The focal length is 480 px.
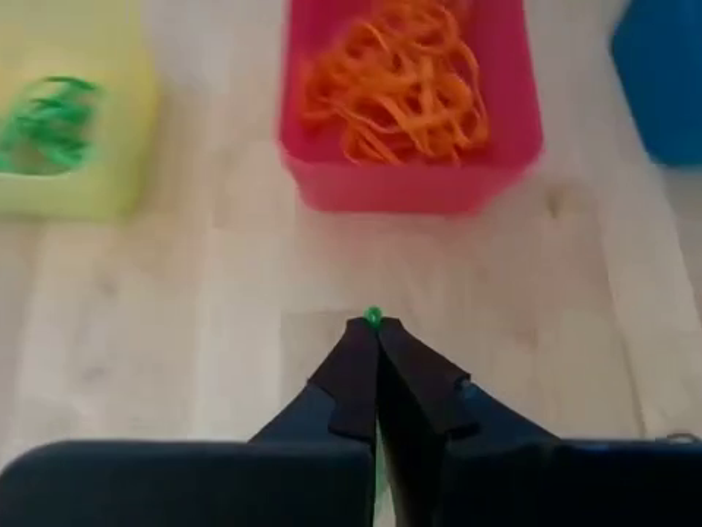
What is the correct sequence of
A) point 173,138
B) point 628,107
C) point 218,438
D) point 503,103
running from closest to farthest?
point 218,438 → point 503,103 → point 173,138 → point 628,107

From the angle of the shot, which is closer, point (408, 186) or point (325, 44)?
point (408, 186)

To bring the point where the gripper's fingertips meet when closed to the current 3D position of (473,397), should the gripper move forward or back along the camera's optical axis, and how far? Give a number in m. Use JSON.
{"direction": "back", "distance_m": 0.040}

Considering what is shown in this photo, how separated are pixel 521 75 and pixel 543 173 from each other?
0.238 ft

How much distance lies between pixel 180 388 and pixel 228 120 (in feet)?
0.538

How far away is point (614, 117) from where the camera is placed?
0.309m

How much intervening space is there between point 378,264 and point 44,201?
0.608 ft

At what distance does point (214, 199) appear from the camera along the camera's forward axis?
27.9cm

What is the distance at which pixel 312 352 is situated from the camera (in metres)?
0.254

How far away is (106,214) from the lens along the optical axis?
26.5 centimetres

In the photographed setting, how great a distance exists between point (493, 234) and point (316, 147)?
0.115 m

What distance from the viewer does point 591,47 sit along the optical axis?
32.5 centimetres

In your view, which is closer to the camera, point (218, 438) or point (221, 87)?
point (218, 438)

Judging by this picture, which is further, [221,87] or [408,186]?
[221,87]

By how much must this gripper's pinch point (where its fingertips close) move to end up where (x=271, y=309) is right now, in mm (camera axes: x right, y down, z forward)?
(-50, 5, 151)

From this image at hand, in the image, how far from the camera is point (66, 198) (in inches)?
9.53

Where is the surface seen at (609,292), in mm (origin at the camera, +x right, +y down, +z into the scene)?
(146, 16, 273)

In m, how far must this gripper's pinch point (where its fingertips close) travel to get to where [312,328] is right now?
0.152

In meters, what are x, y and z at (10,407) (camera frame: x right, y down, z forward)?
(-0.178, 0.075, 0.237)

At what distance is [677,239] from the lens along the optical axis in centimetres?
28.5

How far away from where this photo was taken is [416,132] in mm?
277

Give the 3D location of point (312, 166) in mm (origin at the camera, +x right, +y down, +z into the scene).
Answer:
(-18, -45, 220)

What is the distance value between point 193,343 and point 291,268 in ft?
0.220

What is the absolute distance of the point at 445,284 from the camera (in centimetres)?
27.0

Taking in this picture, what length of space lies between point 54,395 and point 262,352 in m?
0.111

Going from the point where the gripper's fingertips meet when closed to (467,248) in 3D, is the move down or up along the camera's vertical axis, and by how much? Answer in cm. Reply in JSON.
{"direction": "up", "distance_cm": 2.9}

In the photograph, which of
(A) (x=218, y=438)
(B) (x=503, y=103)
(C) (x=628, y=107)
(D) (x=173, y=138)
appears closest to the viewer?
(A) (x=218, y=438)
